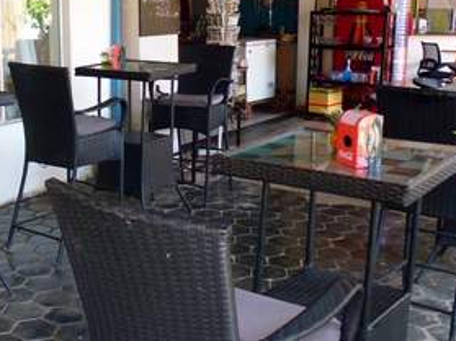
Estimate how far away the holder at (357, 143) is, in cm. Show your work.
Edge pixels: (357, 108), (357, 170)
Real size ≈ 18.0 cm
Apparent size = 170 − 108 = 62 px
Focal length ≈ 680 px
Distance = focal length × real size / apparent size = 680 × 18.0 / 62 = 197.4 cm
